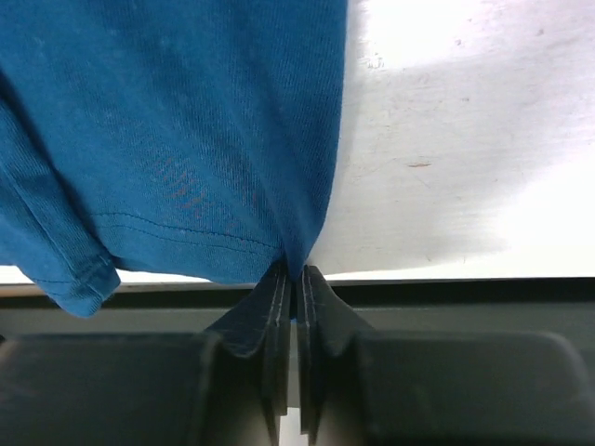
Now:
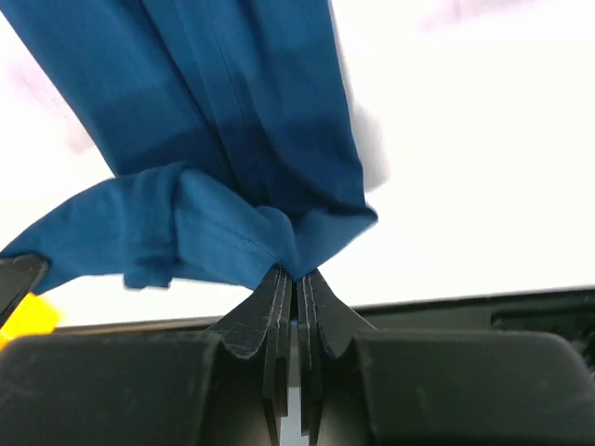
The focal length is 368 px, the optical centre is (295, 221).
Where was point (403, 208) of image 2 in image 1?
out of view
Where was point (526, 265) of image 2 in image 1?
out of view
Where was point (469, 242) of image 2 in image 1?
out of view
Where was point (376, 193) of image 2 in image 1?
out of view
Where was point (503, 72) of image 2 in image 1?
out of view
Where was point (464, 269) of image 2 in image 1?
out of view
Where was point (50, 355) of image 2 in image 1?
on the gripper
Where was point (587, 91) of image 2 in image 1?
out of view
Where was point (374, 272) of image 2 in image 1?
[477, 202]
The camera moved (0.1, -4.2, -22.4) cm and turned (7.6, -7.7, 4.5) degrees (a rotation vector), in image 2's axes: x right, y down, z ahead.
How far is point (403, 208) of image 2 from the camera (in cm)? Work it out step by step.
Match in image 1: out of view, so can't triangulate
Estimated depth ≈ 27.9 cm
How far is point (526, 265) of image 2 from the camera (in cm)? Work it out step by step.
Match in image 1: out of view, so can't triangulate
Estimated depth ≈ 28.6 cm
